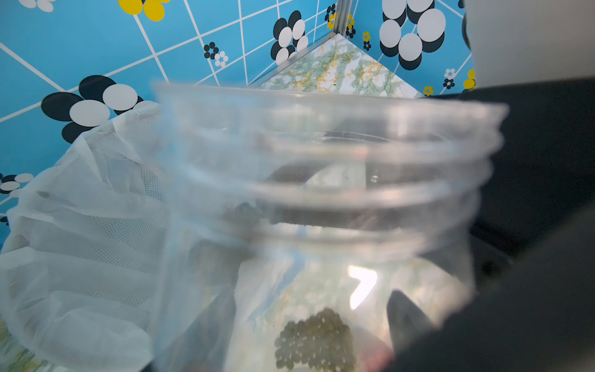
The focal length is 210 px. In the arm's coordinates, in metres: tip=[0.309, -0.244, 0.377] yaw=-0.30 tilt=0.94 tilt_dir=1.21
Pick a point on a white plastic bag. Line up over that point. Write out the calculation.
White plastic bag: pixel (81, 251)
Spot straight below the gripper: (292, 289)
Error right in the image: about -0.219 m
Error up in the image: about 0.033 m
Image right, in the arm's axes = (cos(yaw), sin(yaw)) = (cos(-0.30), sin(-0.30)) = (0.955, -0.296)
Image up, in the arm's axes = (-sin(yaw), cos(yaw)) = (0.296, 0.955)
Move = error right * image right + error up * image up = -0.219 * (0.955, -0.296) + 0.033 * (0.296, 0.955) = (-0.199, 0.096) m
Goal = tip + move = (0.309, -0.244) + (-0.199, 0.096) = (0.110, -0.148) m
Distance to move = sqrt((-0.199)^2 + 0.096^2) = 0.221 m
Lined up before the move (within 0.02 m)? 0.221 >= 0.02, so no
